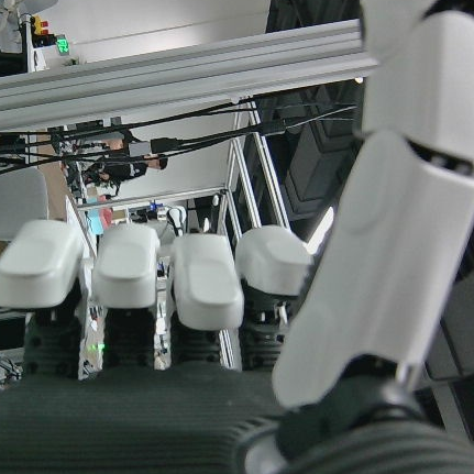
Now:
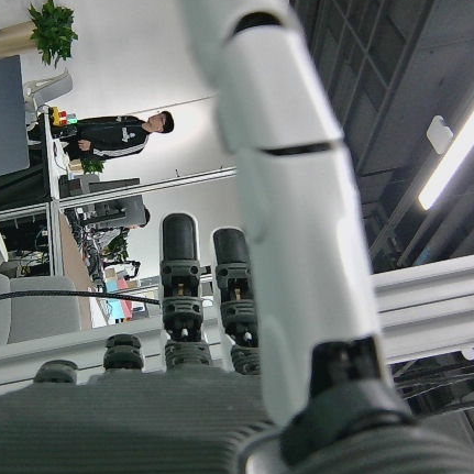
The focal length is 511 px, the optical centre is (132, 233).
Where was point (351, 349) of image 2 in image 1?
on the gripper
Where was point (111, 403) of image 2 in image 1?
on the gripper
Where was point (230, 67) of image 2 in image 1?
moved
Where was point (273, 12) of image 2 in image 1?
moved
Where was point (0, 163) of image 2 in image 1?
out of view
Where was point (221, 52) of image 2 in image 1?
moved
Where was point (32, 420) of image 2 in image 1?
on the gripper
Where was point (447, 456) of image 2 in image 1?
on the gripper
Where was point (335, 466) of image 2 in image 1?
on the gripper
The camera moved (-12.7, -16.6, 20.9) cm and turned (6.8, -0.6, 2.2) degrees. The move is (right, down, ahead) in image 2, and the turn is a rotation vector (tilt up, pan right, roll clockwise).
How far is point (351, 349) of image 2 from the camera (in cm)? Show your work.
Match in image 1: it moves with the camera, so can't triangulate
Depth ≈ 7.7 cm
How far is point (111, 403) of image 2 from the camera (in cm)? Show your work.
Match in image 1: it moves with the camera, so can't triangulate
Depth ≈ 10.5 cm
